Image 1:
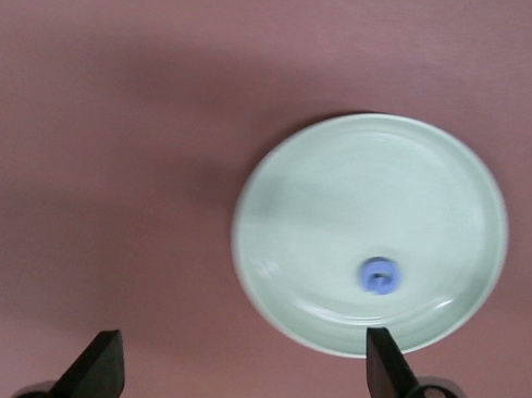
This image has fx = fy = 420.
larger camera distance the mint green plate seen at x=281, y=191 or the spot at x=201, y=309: the spot at x=201, y=309
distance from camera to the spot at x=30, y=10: 30.8 cm
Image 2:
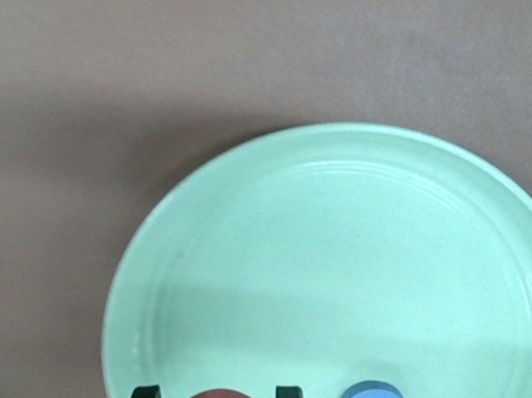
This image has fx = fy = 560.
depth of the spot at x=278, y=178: 23.3 cm
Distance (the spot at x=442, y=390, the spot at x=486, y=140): 11.1 cm
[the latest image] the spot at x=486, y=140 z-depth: 23.2 cm
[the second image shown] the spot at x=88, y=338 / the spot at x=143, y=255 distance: 6.0 cm
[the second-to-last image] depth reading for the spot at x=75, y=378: 11.9 cm
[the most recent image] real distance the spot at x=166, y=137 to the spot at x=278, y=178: 5.1 cm
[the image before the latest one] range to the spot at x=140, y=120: 32.7 cm
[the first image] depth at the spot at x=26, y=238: 37.2 cm
